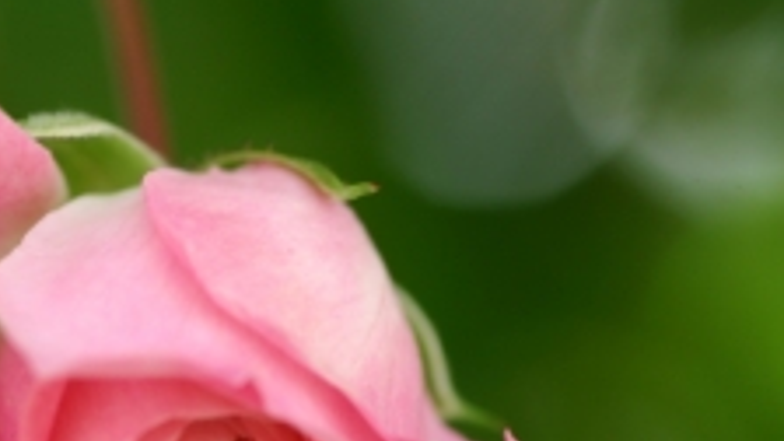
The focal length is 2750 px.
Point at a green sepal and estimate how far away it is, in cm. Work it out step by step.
Position in the image: (299, 169)
Edges: (211, 159), (376, 190)
Apparent span = √((376 - 211)² + (190 - 159)²) = 168 px
Real span ≈ 1.5 cm
Depth = focal length × real span / apparent span = 2750 × 1.5 / 168 = 24.6 cm
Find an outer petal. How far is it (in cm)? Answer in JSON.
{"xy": [162, 330], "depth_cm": 22.2}
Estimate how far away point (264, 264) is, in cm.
23.1
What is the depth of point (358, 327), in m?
0.231
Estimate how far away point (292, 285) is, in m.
0.231
